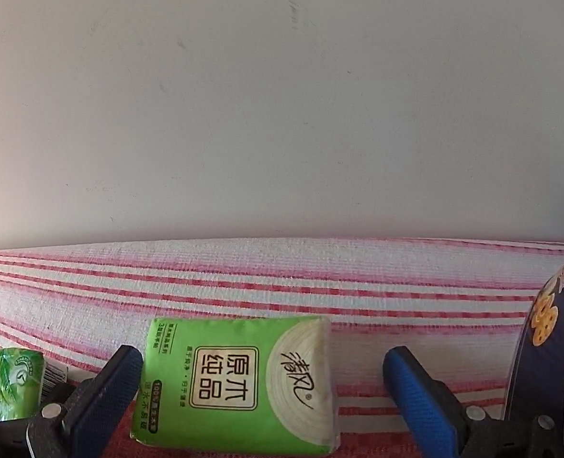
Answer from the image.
1. Estimate how far from the lens pixel (430, 284) is.
A: 7.4 cm B: 2.6 cm C: 4.4 cm D: 12.6 cm
D
2. Pixel (15, 264) and pixel (243, 131): which one is nearer to the camera?
A: pixel (243, 131) B: pixel (15, 264)
A
3. From the camera's point of view, which is nearer: pixel (268, 240) or pixel (406, 28)?
A: pixel (268, 240) B: pixel (406, 28)
B
4. Tell me the distance from the camera to pixel (178, 22).
A: 7.6 cm B: 15.4 cm
A
5. Looking at this photo, what's the depth of pixel (458, 375)?
A: 9.4 cm B: 4.7 cm
A
6. What distance separates pixel (458, 375) from pixel (243, 131)?
A: 13.0 cm B: 24.7 cm
A
7. What distance is there between pixel (15, 264) and pixel (268, 240)?
A: 31.5 cm B: 18.7 cm
B
